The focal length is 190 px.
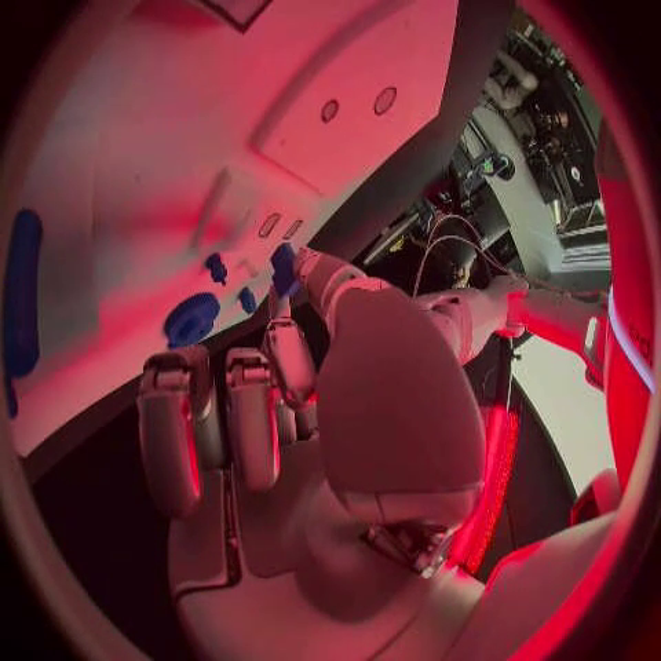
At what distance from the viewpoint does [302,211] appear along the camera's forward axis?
163 millimetres

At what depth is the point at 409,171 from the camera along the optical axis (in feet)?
0.809

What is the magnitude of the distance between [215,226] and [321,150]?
0.274 feet

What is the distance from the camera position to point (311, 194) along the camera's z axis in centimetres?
15.2

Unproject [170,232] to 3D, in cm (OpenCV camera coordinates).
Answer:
(-8.9, -4.6, 7.8)

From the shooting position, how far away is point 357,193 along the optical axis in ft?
0.692

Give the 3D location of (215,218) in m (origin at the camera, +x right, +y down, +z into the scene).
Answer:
(-0.068, -0.056, 0.096)

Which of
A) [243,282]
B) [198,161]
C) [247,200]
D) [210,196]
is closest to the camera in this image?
[198,161]

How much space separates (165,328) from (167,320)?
1.2cm

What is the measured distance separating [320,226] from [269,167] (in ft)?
0.448

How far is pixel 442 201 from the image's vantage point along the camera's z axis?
0.463 metres

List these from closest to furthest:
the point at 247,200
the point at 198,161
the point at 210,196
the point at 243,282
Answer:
the point at 198,161
the point at 210,196
the point at 247,200
the point at 243,282

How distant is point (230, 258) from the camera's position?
0.149 meters

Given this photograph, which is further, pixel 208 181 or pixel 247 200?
pixel 247 200

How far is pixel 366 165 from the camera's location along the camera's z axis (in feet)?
0.540

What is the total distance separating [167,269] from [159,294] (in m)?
0.022

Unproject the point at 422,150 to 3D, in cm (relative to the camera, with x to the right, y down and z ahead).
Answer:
(14.5, -21.6, 20.4)

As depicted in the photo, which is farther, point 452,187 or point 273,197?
point 452,187

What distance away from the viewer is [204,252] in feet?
0.387

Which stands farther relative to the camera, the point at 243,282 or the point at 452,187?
the point at 452,187

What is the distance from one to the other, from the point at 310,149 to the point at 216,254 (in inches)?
3.75

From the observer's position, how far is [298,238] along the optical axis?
210 mm
